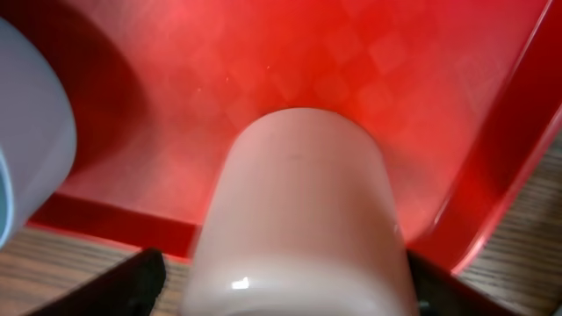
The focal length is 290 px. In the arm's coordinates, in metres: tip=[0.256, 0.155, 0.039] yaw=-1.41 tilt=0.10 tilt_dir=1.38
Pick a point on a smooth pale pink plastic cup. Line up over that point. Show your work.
Smooth pale pink plastic cup: pixel (299, 211)
Going straight down, the gripper lands at: (287, 189)
Gap right in the picture ~ 0.006 m
Gap up in the picture ~ 0.027 m (measured parallel to the ground, though from here the point appears below the landing spot)
Picture right, in the arm's axes = (cos(yaw), sin(yaw)) = (cos(-1.41), sin(-1.41)) = (0.160, -0.987)
Picture up, in the arm's axes = (-sin(yaw), cos(yaw)) = (0.987, 0.160)
Move = gap right * picture right + gap up * picture up = 0.006 * (0.160, -0.987) + 0.027 * (0.987, 0.160) = (0.028, -0.002) m
New position = tip + move = (0.256, 0.155) + (0.028, -0.002) = (0.284, 0.153) m
Length of the move = sqrt(0.028**2 + (-0.002)**2) = 0.028 m
Lined up to begin with (within 0.02 m)? 0.028 >= 0.02, so no
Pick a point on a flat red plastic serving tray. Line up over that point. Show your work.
Flat red plastic serving tray: pixel (264, 69)
Going straight down, the gripper lands at: (287, 189)
Gap right in the picture ~ -0.010 m
Gap up in the picture ~ 0.056 m
Picture right, in the arm's axes = (cos(yaw), sin(yaw)) = (cos(-1.41), sin(-1.41)) = (0.160, -0.987)
Picture up, in the arm's axes = (-sin(yaw), cos(yaw)) = (0.987, 0.160)
Move = gap right * picture right + gap up * picture up = -0.010 * (0.160, -0.987) + 0.056 * (0.987, 0.160) = (0.054, 0.019) m
New position = tip + move = (0.256, 0.155) + (0.054, 0.019) = (0.310, 0.174) m
Length of the move = sqrt(0.054**2 + 0.019**2) = 0.057 m
Lined up to begin with (within 0.02 m)? 0.057 >= 0.02, so no
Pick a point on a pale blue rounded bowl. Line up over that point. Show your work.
Pale blue rounded bowl: pixel (31, 140)
Going straight down, the gripper lands at: (287, 189)
Gap right in the picture ~ -0.099 m
Gap up in the picture ~ 0.032 m
Picture right, in the arm's axes = (cos(yaw), sin(yaw)) = (cos(-1.41), sin(-1.41)) = (0.160, -0.987)
Picture up, in the arm's axes = (-sin(yaw), cos(yaw)) = (0.987, 0.160)
Move = gap right * picture right + gap up * picture up = -0.099 * (0.160, -0.987) + 0.032 * (0.987, 0.160) = (0.016, 0.103) m
New position = tip + move = (0.256, 0.155) + (0.016, 0.103) = (0.272, 0.258) m
Length of the move = sqrt(0.016**2 + 0.103**2) = 0.104 m
Lined up to begin with (within 0.02 m)? 0.104 >= 0.02, so no
